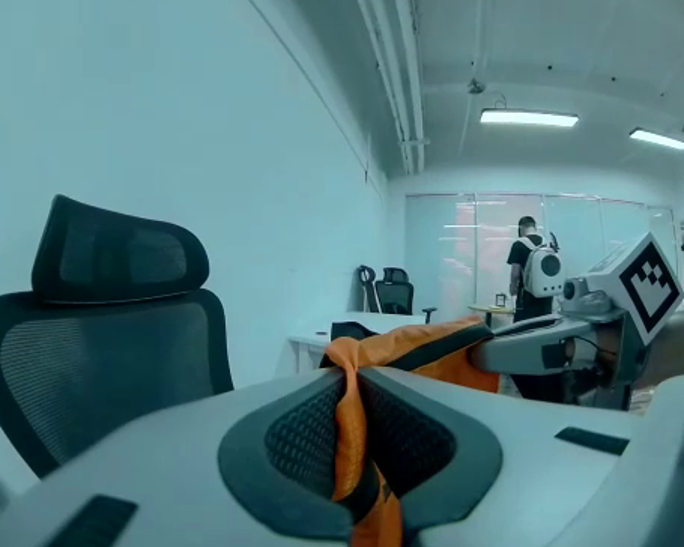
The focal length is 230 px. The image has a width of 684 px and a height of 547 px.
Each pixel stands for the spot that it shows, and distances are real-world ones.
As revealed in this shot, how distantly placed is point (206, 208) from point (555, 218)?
14.836ft

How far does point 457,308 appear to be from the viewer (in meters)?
3.285

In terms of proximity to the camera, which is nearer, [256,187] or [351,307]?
[256,187]

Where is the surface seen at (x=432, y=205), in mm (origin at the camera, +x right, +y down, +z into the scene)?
(1453, -1098, 3412)

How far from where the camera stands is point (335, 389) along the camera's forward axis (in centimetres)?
9.4

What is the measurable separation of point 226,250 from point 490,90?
12.355ft

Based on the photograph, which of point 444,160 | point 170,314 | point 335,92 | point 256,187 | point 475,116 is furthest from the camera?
point 444,160

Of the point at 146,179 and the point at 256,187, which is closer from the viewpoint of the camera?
the point at 146,179

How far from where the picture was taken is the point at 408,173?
3460 mm

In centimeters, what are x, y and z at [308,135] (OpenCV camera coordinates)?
(-19.4, -78.4, 116.5)

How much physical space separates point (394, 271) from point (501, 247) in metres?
2.031

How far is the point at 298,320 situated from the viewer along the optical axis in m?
1.171

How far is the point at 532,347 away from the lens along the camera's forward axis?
0.141m

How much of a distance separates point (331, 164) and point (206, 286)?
120.5cm

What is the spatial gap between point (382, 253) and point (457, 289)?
1349mm

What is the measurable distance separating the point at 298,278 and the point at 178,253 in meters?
0.735

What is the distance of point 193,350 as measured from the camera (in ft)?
1.542

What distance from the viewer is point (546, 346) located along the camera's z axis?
5.30 inches

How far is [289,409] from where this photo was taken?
0.070 meters

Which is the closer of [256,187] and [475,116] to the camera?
[256,187]

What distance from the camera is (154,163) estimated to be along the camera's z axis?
17.55 inches

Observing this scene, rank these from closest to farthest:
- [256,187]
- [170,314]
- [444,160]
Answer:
[170,314] → [256,187] → [444,160]

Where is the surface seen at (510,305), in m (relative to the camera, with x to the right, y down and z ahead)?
(2.164, 0.444, 2.525)
